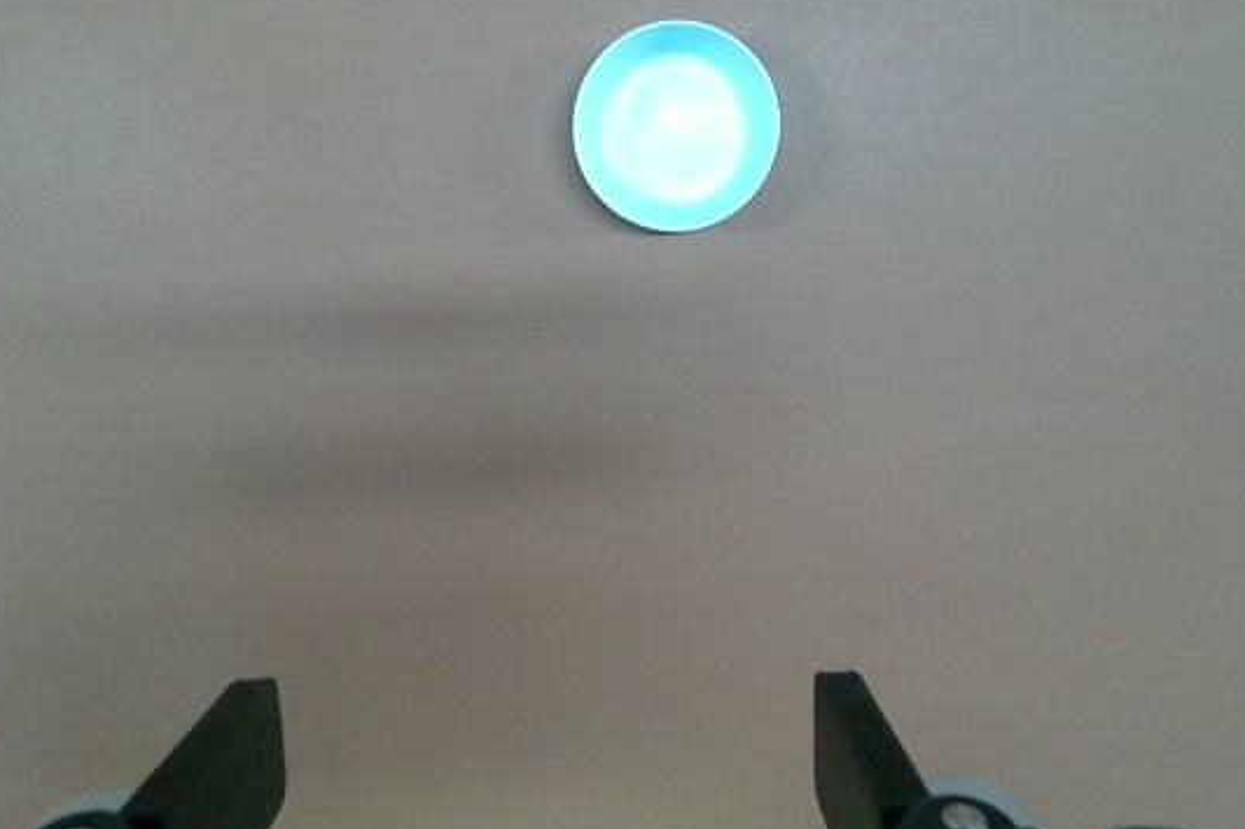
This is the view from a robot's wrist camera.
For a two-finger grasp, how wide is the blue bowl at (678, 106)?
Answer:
4.9 inches.
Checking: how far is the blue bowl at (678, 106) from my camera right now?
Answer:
22.0 inches.
